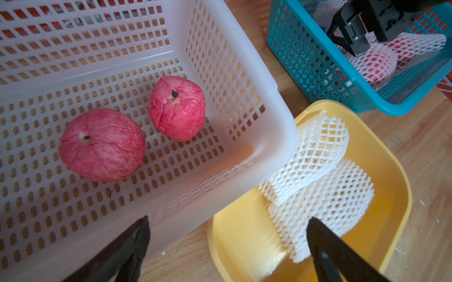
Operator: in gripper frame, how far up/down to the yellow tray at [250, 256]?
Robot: down: 12.2 cm
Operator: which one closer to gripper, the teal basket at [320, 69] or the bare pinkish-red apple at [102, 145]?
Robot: the bare pinkish-red apple
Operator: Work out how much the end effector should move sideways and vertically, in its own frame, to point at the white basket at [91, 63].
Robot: left: 19.0 cm, up: 7.4 cm
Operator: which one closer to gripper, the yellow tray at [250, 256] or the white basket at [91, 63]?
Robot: the yellow tray
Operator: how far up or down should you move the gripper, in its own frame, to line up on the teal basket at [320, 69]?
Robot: up: 6.4 cm
